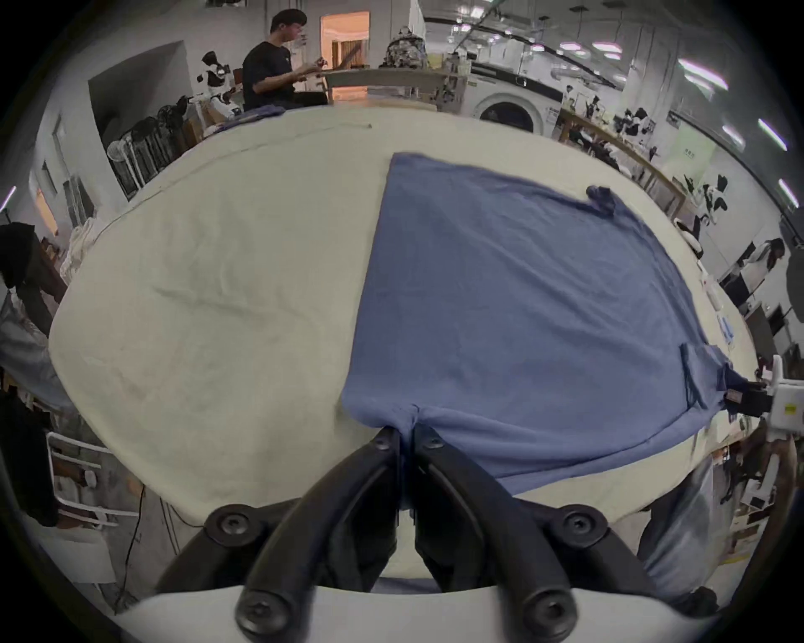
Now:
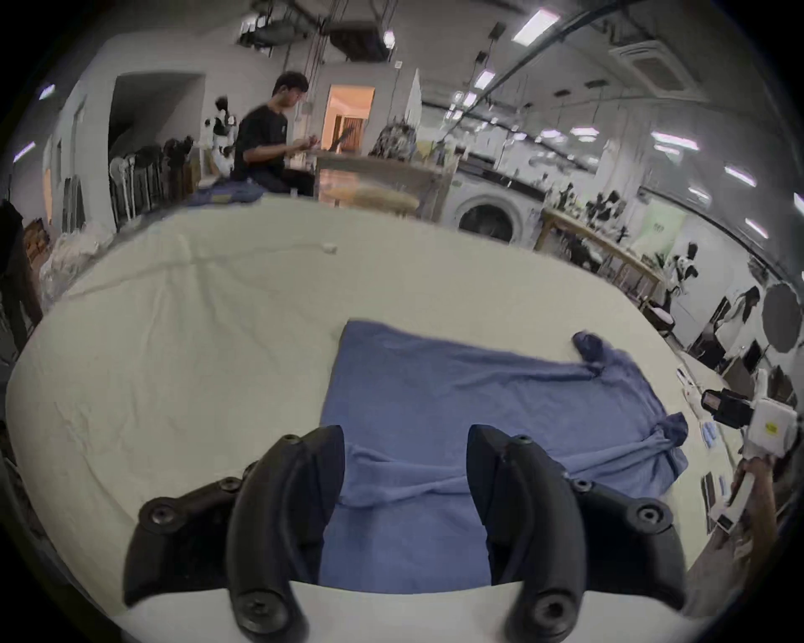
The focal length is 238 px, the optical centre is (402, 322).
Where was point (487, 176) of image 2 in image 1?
[502, 76]
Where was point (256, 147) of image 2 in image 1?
[264, 79]
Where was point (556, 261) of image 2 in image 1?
[575, 151]
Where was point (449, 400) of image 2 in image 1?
[482, 195]
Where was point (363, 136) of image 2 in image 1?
[367, 54]
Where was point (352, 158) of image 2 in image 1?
[364, 70]
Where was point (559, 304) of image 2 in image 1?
[576, 172]
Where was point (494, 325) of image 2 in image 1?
[515, 168]
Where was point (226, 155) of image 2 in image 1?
[226, 101]
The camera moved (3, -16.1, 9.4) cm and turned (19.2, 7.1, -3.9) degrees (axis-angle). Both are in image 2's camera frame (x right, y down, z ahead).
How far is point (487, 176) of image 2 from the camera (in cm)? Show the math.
Same point in image 1: (502, 76)
Lens distortion: too large to triangulate
Depth by eye: about 111.2 cm
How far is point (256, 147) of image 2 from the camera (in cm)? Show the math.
Same point in image 1: (264, 79)
Lens distortion: too large to triangulate
Depth by eye: about 99.2 cm
